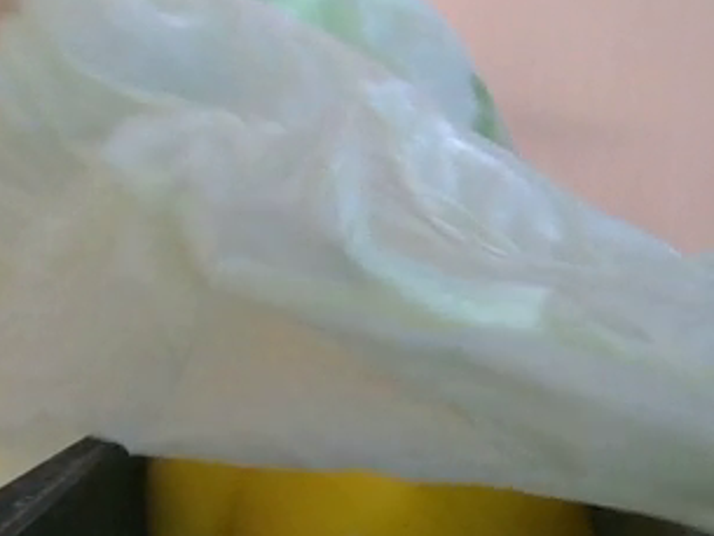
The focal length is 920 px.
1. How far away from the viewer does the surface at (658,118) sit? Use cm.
About 56.6 centimetres
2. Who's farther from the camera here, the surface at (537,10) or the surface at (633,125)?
The surface at (633,125)
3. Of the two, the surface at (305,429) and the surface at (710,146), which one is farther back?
The surface at (710,146)
